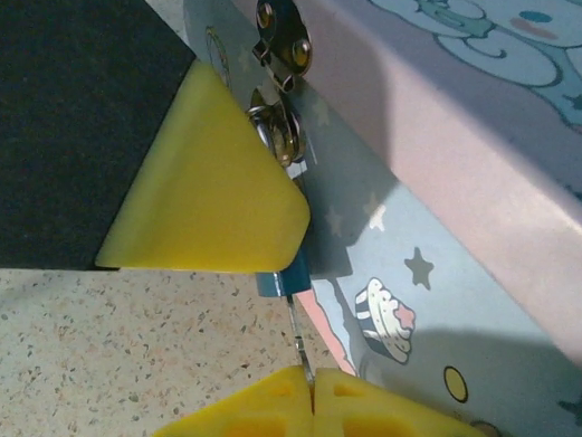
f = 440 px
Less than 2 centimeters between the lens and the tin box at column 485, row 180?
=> no
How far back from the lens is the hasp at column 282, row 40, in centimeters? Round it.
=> 8 centimeters
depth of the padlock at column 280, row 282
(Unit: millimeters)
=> 95 millimeters
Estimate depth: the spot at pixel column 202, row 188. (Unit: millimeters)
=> 71 millimeters
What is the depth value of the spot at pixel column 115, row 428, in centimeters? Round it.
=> 17 centimeters
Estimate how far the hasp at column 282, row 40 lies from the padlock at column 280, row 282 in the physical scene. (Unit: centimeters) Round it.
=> 5 centimeters
